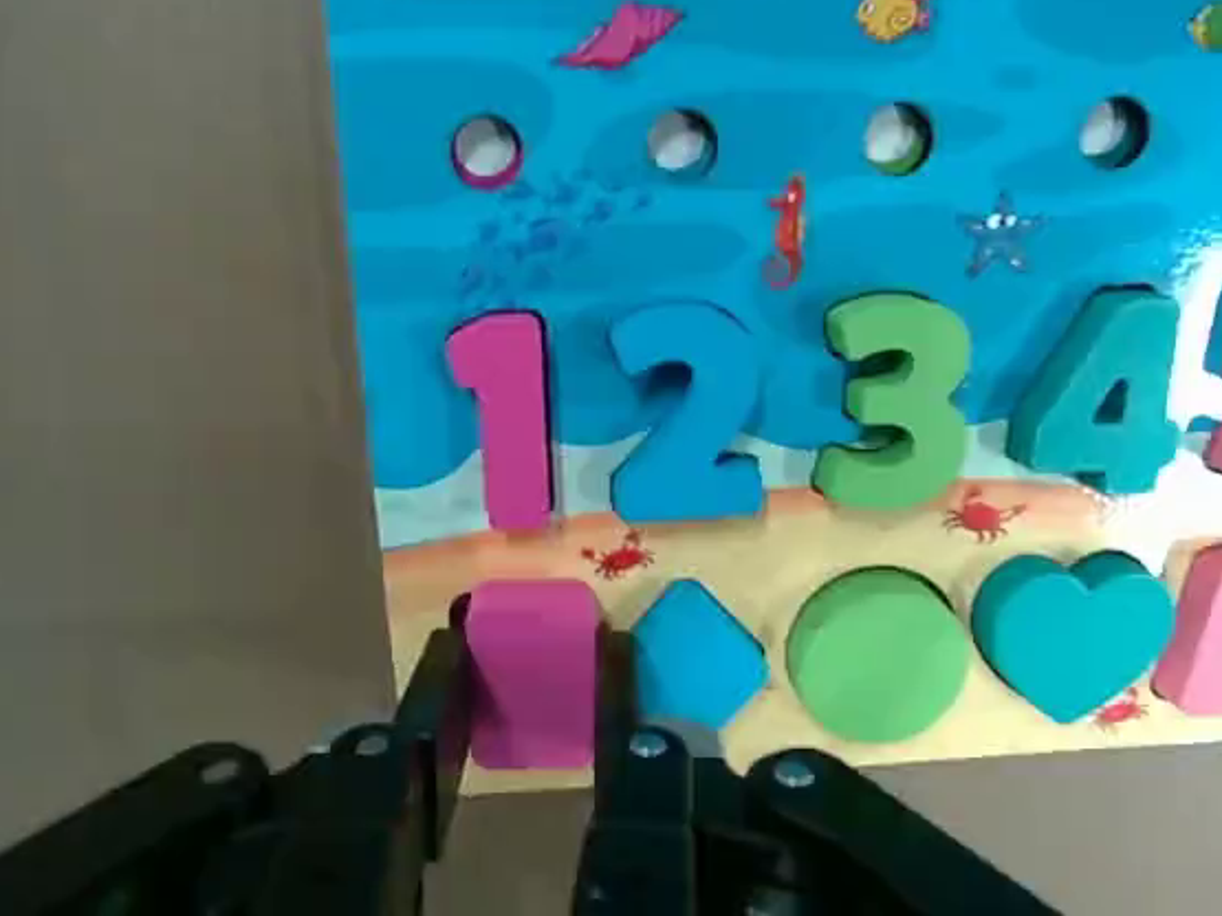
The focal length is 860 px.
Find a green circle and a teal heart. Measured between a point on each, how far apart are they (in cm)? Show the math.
Green circle: at (877, 646), depth ≈ 16.6 cm
Teal heart: at (1068, 635), depth ≈ 16.7 cm
Gap in the image plane ≈ 3.8 cm
Depth gap = 16.7 - 16.6 = 0.1 cm
Straight-line distance = sqrt(gap in the image plane^2 + depth gap^2) = sqrt(3.8^2 + 0.1^2) = 3.8 cm
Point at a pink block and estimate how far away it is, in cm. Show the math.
Position in the image: (529, 630)
Opposite edges: (532, 582), (532, 767)
Apparent span = 767 - 582 = 185 px
True span ≈ 3.3 cm
Depth = focal length * true span / apparent span = 860 * 3.3 / 185 = 15.3 cm
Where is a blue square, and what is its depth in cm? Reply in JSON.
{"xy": [701, 668], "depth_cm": 16.5}
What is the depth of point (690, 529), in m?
0.163
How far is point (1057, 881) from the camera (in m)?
0.194
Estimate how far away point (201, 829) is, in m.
0.096
